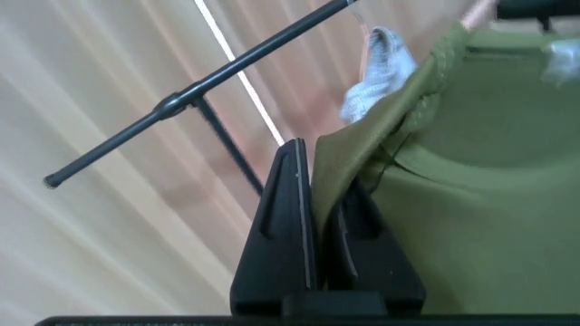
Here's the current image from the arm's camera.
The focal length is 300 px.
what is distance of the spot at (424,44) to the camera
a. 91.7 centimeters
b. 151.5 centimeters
a
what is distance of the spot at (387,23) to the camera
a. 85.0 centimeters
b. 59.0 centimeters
a
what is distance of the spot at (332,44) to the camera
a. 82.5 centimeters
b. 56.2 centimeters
a
